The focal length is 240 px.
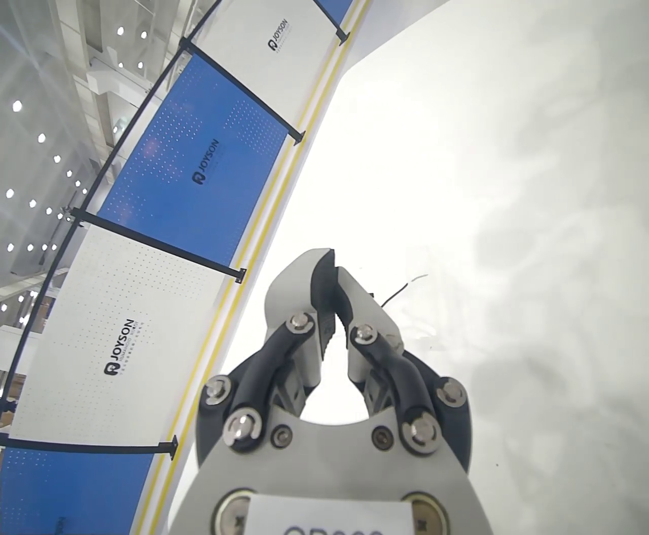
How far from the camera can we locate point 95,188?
139.3 cm

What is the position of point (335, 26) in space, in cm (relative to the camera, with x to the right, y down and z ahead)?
(5.1, -263.8, 250.4)

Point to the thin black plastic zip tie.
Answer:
(400,290)

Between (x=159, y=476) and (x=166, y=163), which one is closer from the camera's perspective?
(x=159, y=476)

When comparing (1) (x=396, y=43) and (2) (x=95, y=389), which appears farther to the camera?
(2) (x=95, y=389)

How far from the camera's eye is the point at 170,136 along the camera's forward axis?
1.672 meters

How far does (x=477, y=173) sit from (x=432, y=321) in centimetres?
14.3

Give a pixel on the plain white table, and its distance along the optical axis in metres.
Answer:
(457, 151), 0.246 metres

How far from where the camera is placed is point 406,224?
0.850ft

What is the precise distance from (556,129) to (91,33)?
13.335 feet

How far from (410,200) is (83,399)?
1.859 meters

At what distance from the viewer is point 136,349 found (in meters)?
1.391

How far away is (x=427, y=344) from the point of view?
198mm

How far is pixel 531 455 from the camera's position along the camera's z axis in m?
0.129

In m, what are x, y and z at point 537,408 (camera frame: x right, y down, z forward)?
(0.124, 0.085, 0.136)

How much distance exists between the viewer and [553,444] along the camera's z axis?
0.408 ft

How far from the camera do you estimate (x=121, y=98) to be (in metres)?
2.428

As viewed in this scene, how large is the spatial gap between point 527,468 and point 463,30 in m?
0.485

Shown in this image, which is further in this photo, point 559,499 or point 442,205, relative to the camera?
point 442,205
